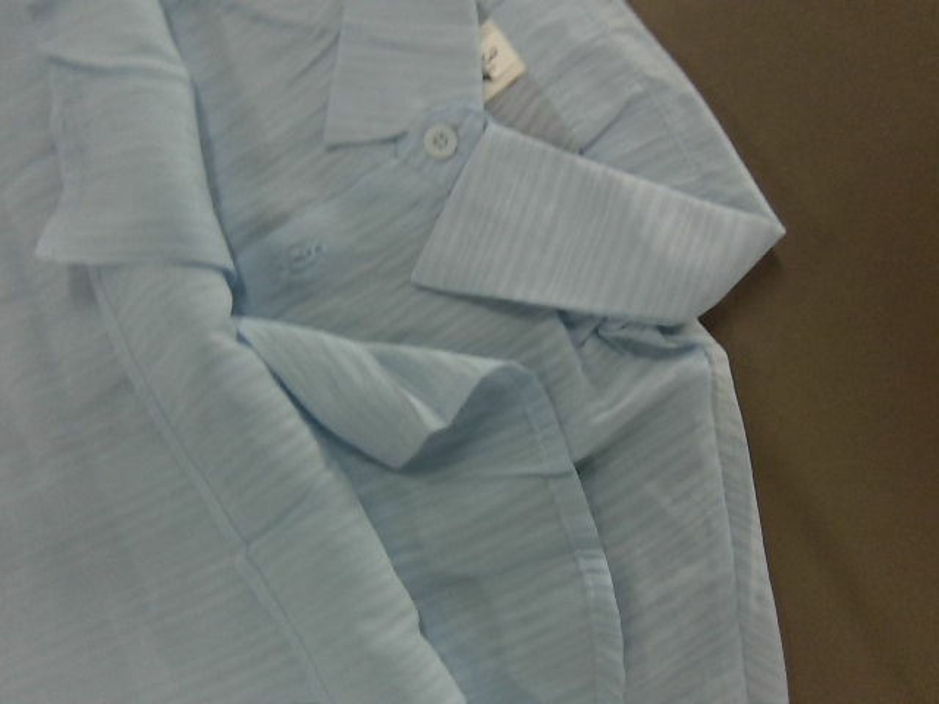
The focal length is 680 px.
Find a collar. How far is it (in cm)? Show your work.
Pixel: (408, 52)
Edges: (333, 72), (479, 72)
Size in pixels = 479 - 333 = 146 px
Actual size ≈ 5.5 cm
Distance = focal length * actual size / size in pixels = 680 * 5.5 / 146 = 25.6 cm
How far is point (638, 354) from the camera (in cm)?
22.4
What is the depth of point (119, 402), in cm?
26.3
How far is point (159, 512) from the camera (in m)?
0.256
